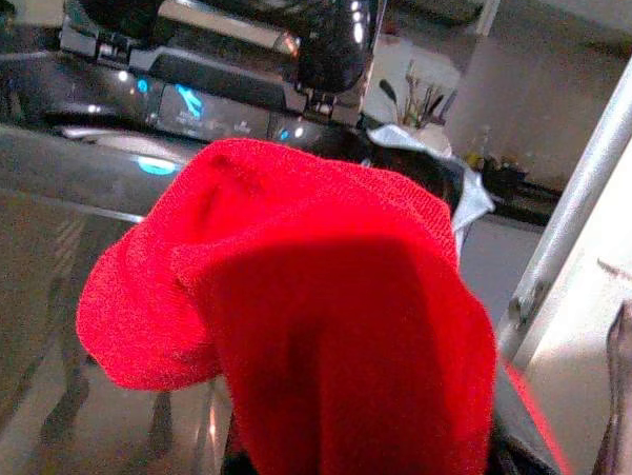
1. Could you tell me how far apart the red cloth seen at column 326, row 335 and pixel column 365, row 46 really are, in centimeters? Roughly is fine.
about 73 cm
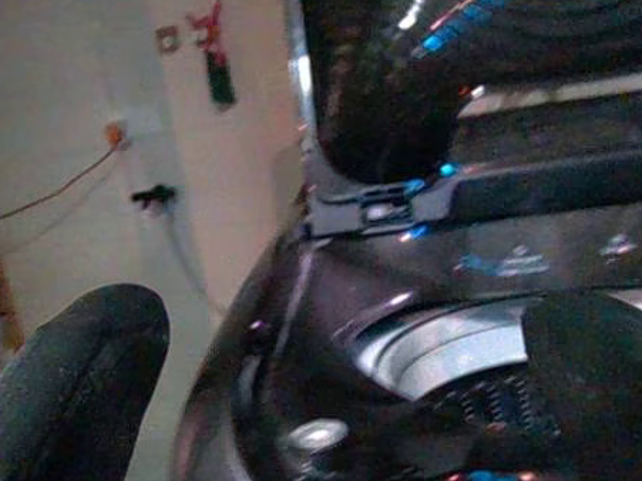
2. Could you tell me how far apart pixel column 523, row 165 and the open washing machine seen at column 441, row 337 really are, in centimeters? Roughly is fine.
about 18 cm
